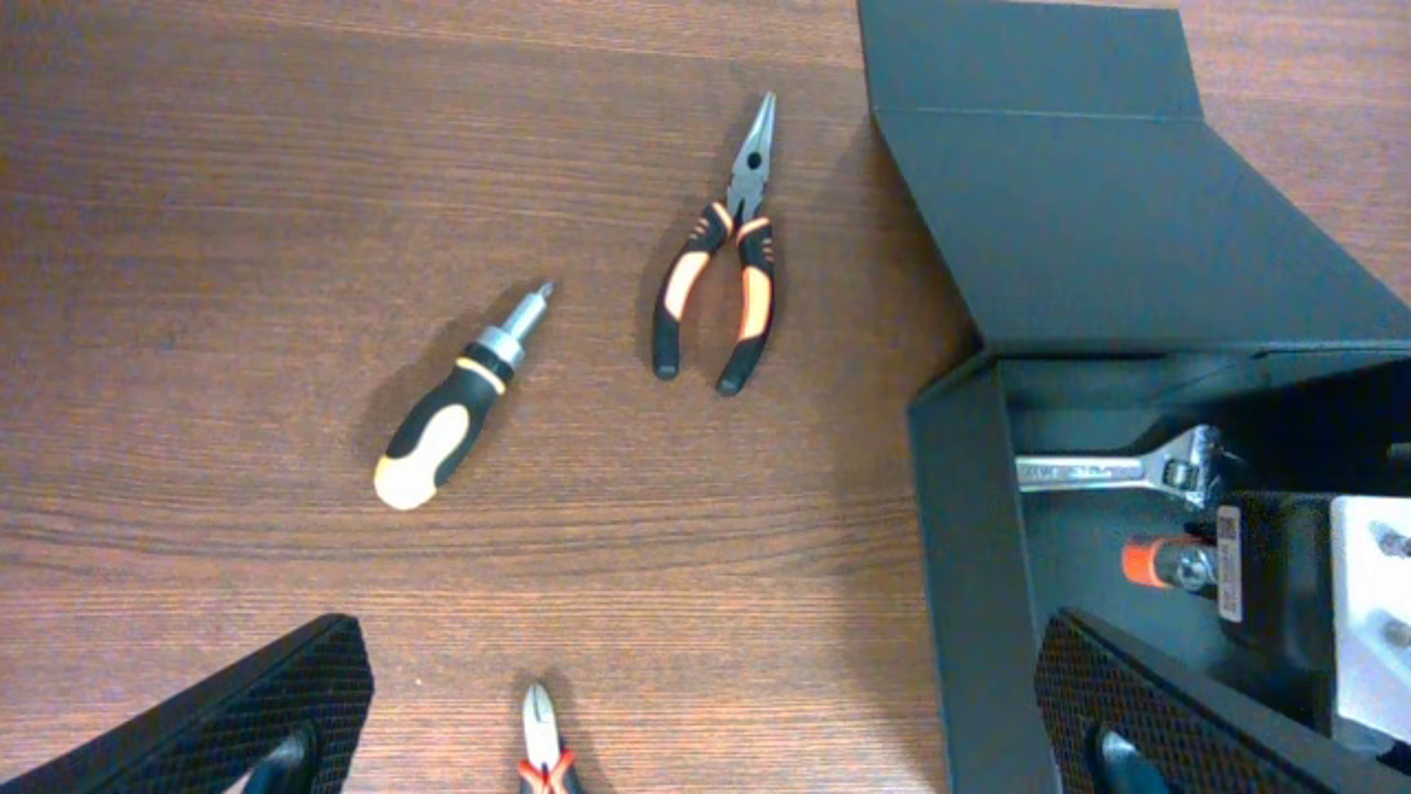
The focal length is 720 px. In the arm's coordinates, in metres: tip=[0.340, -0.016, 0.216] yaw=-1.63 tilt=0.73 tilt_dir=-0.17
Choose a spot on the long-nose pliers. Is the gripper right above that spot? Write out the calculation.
Long-nose pliers: at (733, 219)
Spot straight below the gripper: (650, 614)
Offset right in the picture: about 0.034 m
Offset up in the picture: about 0.185 m
Picture right, in the arm's axes = (cos(yaw), sin(yaw)) = (cos(-1.63), sin(-1.63)) = (-0.059, -0.998)
Picture up, in the arm's axes = (-sin(yaw), cos(yaw)) = (0.998, -0.059)
Move = offset right * picture right + offset up * picture up = 0.034 * (-0.059, -0.998) + 0.185 * (0.998, -0.059) = (0.183, -0.045) m
New position = tip + move = (0.340, -0.016) + (0.183, -0.045) = (0.523, -0.061) m
Distance to move = sqrt(0.183^2 + (-0.045)^2) = 0.188 m
Lined up (within 0.02 m)? 0.188 >= 0.02, so no
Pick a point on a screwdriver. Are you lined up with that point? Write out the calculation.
Screwdriver: at (433, 440)
Spot straight below the gripper: (650, 614)
Offset right in the picture: about -0.091 m
Offset up in the picture: about 0.068 m
Picture right, in the arm's axes = (cos(yaw), sin(yaw)) = (cos(-1.63), sin(-1.63)) = (-0.059, -0.998)
Picture up, in the arm's axes = (-sin(yaw), cos(yaw)) = (0.998, -0.059)
Move = offset right * picture right + offset up * picture up = -0.091 * (-0.059, -0.998) + 0.068 * (0.998, -0.059) = (0.073, 0.087) m
New position = tip + move = (0.340, -0.016) + (0.073, 0.087) = (0.413, 0.071) m
Distance to move = sqrt(0.073^2 + 0.087^2) = 0.114 m
Lined up (within 0.02 m)? 0.114 >= 0.02, so no
